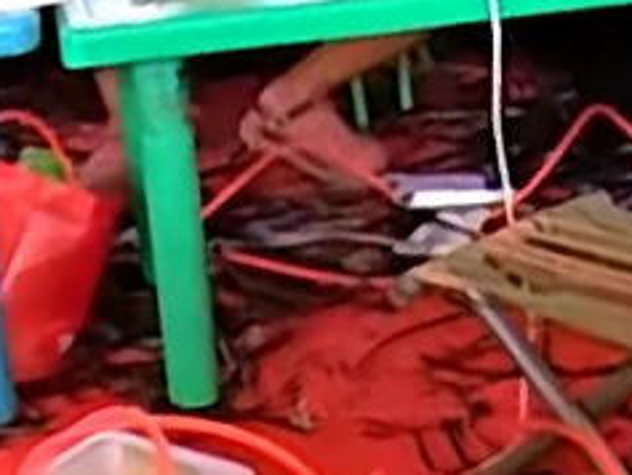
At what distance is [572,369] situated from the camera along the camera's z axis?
1764 millimetres

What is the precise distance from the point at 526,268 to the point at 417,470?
0.369 meters

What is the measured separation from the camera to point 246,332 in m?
2.089

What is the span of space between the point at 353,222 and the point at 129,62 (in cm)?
77.1

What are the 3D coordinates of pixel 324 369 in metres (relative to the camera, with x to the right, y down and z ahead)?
(0.010, 0.170, 2.057)

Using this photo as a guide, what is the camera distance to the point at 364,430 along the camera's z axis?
184.2 cm

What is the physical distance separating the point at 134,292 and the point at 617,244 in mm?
855

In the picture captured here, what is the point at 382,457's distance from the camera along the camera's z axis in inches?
71.88

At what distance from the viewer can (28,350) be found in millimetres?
2007

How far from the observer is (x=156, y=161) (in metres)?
1.810

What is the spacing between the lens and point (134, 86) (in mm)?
1751

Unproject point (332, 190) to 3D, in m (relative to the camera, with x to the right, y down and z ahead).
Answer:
(0.026, -0.074, 2.564)

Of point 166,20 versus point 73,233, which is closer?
point 166,20

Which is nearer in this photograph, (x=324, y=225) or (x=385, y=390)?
(x=385, y=390)

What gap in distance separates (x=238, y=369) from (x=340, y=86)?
0.925 metres

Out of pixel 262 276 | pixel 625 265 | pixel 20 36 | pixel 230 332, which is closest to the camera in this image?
pixel 625 265

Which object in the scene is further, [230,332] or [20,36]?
[230,332]

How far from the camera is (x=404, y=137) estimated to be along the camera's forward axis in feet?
9.290

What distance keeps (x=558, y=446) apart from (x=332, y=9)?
0.534 meters

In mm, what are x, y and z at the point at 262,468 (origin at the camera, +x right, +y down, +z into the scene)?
(-54, 232, 1608)

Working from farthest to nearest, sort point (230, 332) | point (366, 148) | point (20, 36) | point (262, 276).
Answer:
1. point (366, 148)
2. point (262, 276)
3. point (230, 332)
4. point (20, 36)

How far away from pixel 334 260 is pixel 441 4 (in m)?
0.670

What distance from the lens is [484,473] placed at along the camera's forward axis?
1.633m
